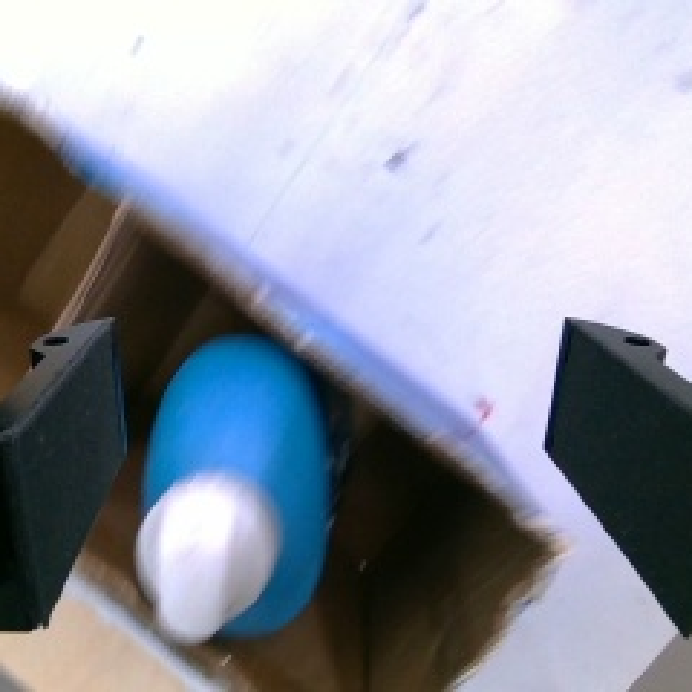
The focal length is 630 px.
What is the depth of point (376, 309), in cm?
32.9
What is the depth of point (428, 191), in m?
0.322
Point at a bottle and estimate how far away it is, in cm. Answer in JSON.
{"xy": [229, 546], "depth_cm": 13.6}
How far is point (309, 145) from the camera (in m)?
0.330
